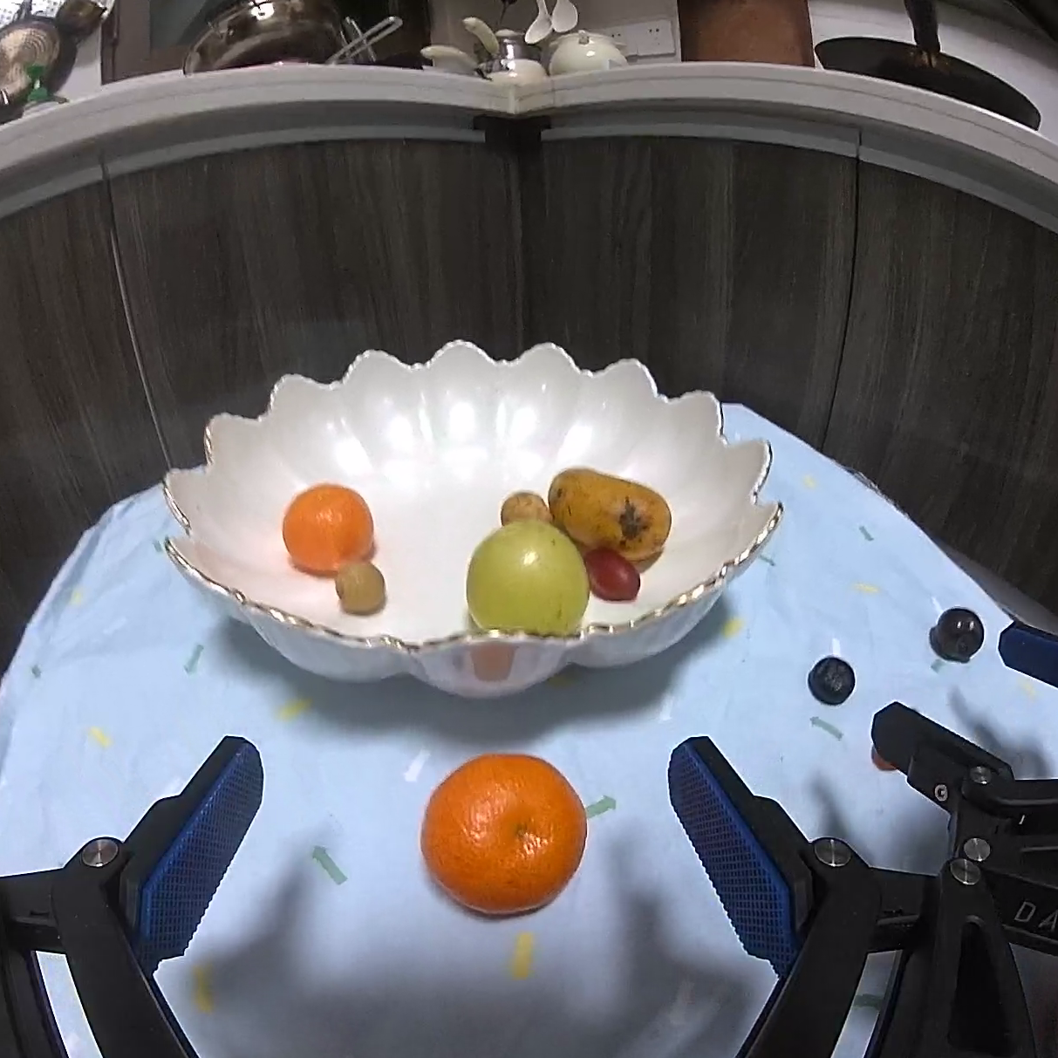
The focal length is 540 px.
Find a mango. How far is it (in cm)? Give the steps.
Position in the image: (600, 509)
Edge pixels: (598, 548), (618, 477)
Size in the image = √((618 − 598)² + (548 − 477)²) = 74 px
Physical size ≈ 3.4 cm
Depth = focal length × physical size / size in the image = 540 × 3.4 / 74 = 24.8 cm
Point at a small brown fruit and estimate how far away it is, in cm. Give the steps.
Position in the image: (358, 580)
Edge pixels: (358, 562), (362, 614)
Size in the image = √((362 − 358)² + (614 − 562)²) = 52 px
Physical size ≈ 2.2 cm
Depth = focal length × physical size / size in the image = 540 × 2.2 / 52 = 22.8 cm
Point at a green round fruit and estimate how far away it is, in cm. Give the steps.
Position in the image: (527, 580)
Edge pixels: (467, 571), (588, 582)
Size in the image = √((588 − 467)² + (582 − 571)²) = 121 px
Physical size ≈ 4.5 cm
Depth = focal length × physical size / size in the image = 540 × 4.5 / 121 = 20.1 cm
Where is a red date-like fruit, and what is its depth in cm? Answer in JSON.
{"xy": [614, 580], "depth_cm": 22.5}
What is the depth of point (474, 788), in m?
0.136
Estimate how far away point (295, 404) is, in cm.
30.5
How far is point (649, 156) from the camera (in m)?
0.365
